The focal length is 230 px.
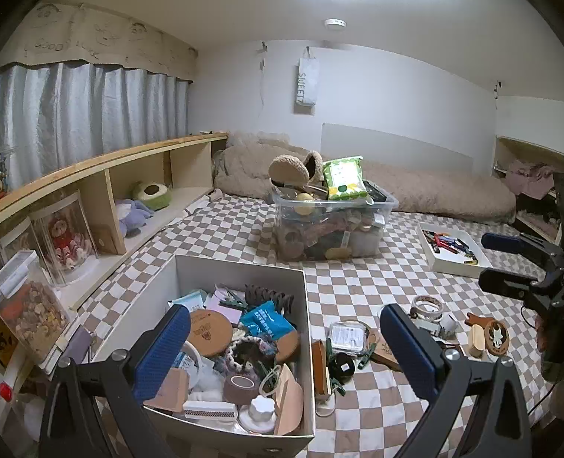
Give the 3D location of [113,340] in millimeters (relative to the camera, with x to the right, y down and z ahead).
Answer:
(-221, 142, 210)

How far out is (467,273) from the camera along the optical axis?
1.871ft

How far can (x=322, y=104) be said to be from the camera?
1.22 meters

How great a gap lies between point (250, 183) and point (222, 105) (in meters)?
0.65

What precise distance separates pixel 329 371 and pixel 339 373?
18 mm

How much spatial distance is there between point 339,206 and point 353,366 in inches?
15.64

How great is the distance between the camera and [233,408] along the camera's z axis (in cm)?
19.6

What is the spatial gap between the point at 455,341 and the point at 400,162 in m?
1.23

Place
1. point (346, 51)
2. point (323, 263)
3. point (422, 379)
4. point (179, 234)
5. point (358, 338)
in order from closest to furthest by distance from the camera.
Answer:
point (422, 379) → point (358, 338) → point (323, 263) → point (179, 234) → point (346, 51)

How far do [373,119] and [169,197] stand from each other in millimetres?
1227

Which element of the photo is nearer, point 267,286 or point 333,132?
point 267,286

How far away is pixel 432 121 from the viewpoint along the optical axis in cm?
114.7

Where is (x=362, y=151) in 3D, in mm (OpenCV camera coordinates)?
(501, -488, 1307)

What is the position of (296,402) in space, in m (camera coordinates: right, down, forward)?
(0.017, 0.205, 0.212)

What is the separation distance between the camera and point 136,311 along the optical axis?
0.907 feet

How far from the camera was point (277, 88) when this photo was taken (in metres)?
1.21

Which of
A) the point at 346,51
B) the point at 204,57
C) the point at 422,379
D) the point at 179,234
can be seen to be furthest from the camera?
the point at 204,57

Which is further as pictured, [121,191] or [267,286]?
[121,191]

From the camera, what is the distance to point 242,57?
3.707ft

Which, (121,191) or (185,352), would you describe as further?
(121,191)

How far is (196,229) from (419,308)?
2.421 feet

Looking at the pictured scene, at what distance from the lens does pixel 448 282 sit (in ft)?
1.83

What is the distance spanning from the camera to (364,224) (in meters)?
0.65
